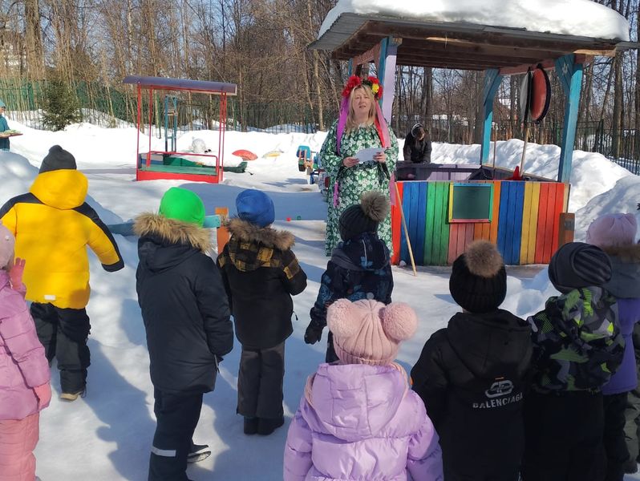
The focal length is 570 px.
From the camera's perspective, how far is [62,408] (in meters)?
3.31

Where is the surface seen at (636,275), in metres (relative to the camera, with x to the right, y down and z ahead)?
(1.38, 0.15, 2.50)

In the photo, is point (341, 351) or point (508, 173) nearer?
point (341, 351)

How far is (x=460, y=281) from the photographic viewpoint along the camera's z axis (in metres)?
2.13

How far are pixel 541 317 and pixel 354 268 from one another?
902mm

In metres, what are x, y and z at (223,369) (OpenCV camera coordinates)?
(-0.65, 0.88, 3.86)

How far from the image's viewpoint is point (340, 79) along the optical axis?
26703mm

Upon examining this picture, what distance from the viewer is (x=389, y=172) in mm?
4965

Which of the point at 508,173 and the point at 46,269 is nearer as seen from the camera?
the point at 46,269

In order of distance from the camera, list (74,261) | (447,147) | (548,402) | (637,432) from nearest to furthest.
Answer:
(548,402), (637,432), (74,261), (447,147)

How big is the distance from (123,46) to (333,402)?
3431cm

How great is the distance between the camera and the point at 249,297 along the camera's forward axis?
295cm

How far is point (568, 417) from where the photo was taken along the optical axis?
7.43ft

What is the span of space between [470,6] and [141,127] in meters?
21.9

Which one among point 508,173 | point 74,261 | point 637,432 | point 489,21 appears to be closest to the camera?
point 637,432

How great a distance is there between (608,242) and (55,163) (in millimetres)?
2894

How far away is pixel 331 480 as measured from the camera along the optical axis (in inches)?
68.0

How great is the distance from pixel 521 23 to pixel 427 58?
80.2 inches

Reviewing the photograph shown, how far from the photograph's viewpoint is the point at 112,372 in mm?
3729

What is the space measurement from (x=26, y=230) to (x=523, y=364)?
2693mm

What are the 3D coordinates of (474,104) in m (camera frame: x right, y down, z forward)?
(7.60, -6.69, 28.08)

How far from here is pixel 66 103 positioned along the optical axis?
23.0m

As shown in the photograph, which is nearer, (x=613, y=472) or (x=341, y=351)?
(x=341, y=351)
